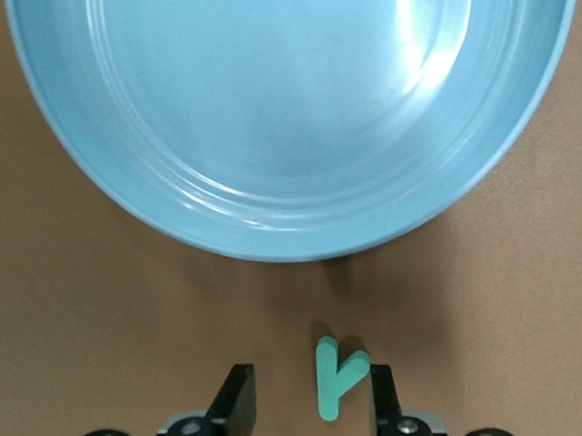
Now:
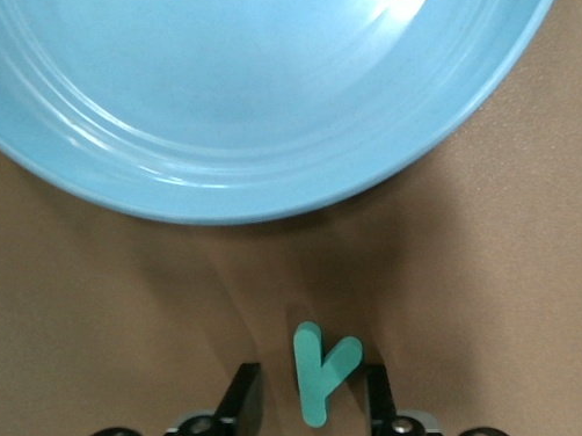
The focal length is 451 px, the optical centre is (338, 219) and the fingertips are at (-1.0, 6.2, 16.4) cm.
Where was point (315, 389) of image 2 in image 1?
[331, 391]
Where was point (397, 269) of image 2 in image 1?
[402, 302]
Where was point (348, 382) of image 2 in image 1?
[358, 386]
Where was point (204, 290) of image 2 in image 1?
[245, 307]
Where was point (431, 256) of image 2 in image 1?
[431, 293]
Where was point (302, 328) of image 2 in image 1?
[322, 341]
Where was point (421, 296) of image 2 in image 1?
[420, 323]
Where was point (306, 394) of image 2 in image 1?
[323, 394]
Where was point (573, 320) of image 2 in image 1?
[540, 350]
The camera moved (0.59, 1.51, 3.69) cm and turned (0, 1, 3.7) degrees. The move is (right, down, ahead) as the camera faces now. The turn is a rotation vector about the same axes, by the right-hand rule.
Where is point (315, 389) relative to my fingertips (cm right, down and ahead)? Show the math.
Match in image 1: (331, 391)
Lens distortion: small
With the camera's turn undone = (331, 391) rotated by (0, -1, -3.7) degrees = (334, 391)
Shift in x = 334 − 315 = 19 px
Pixels from centre = 334 − 338 = -4 px
Depth = (focal length × move right − pixels from centre × move ahead) / shift = (451 × 0.59 − (-4) × 3.69) / 19 = (266.09 − (-14.76)) / 19 = 280.85 / 19 = 14.8 cm
Right of the camera = (x − centre x) × depth / focal length = (315 − 338) × 14.8 / 451 = -0.8 cm
Down from the camera = (y − centre y) × depth / focal length = (389 − 219) × 14.8 / 451 = 5.6 cm
From the fingertips = (right, down, depth) − fingertips = (-0.8, 5.6, 14.8) − (-1.0, 6.2, 16.4) = (0.2, -0.6, -1.6) cm
Is that point where the fingertips would close? yes
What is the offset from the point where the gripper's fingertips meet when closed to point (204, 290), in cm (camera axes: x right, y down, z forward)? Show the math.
Match in image 1: (245, 307)
Lens distortion: small
With the camera's turn undone = (245, 307) rotated by (0, -1, -3.7) degrees = (243, 313)
Shift in x = 243 − 204 = 39 px
Pixels from centre = 243 − 338 = -95 px
Depth = (focal length × move right − pixels from centre × move ahead) / shift = (451 × 0.59 − (-95) × 3.69) / 39 = (266.09 − (-350.55)) / 39 = 616.64 / 39 = 15.8 cm
Right of the camera = (x − centre x) × depth / focal length = (204 − 338) × 15.8 / 451 = -4.7 cm
Down from the camera = (y − centre y) × depth / focal length = (290 − 219) × 15.8 / 451 = 2.5 cm
From the fingertips = (right, down, depth) − fingertips = (-4.7, 2.5, 15.8) − (-1.0, 6.2, 16.4) = (-3.7, -3.7, -0.6) cm
Is that point where the fingertips would close? no
